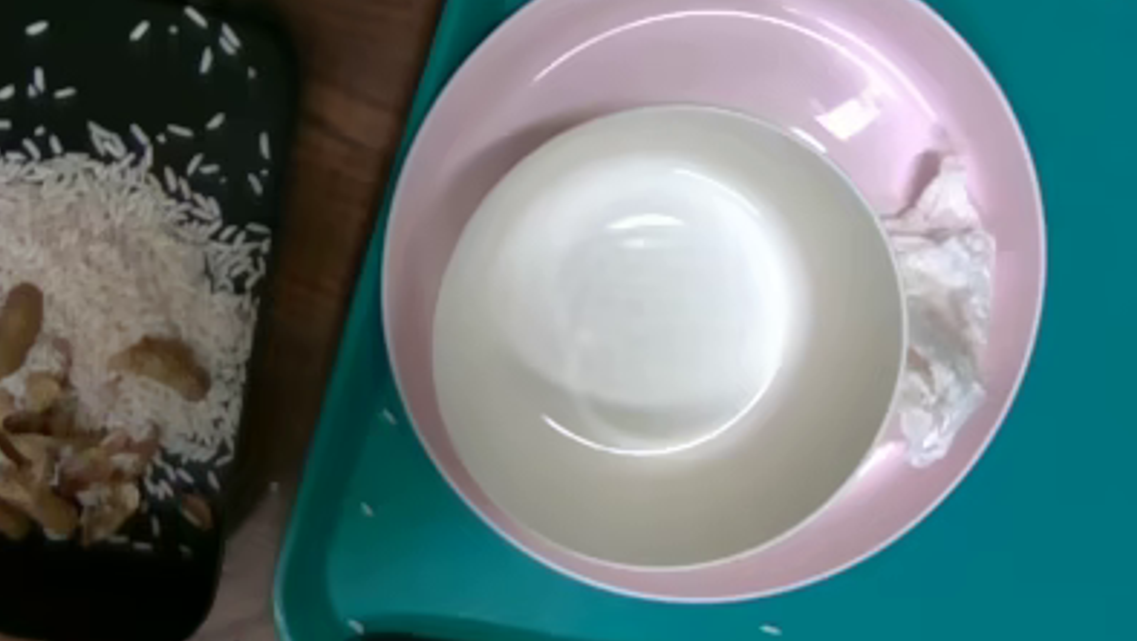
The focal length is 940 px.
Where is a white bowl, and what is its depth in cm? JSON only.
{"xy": [670, 347], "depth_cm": 28.1}
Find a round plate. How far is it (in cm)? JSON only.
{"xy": [760, 30], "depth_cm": 25.7}
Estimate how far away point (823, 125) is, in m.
0.268
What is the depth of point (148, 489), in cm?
29.2
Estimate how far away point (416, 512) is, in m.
0.297
